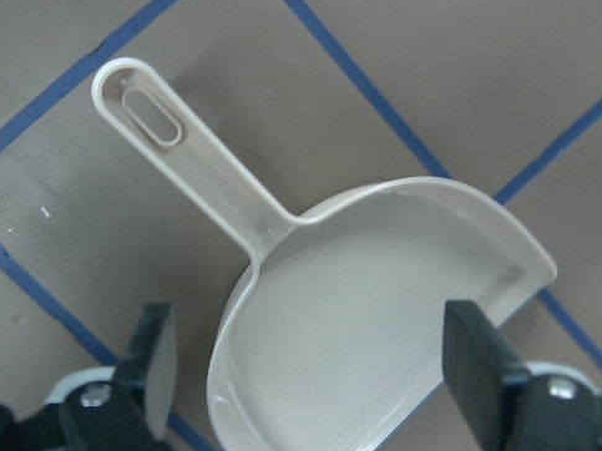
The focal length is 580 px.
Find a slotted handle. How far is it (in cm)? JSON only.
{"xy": [135, 100], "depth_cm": 35.3}
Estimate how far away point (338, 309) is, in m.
0.379
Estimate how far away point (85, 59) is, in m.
0.346
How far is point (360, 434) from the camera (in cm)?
38.8
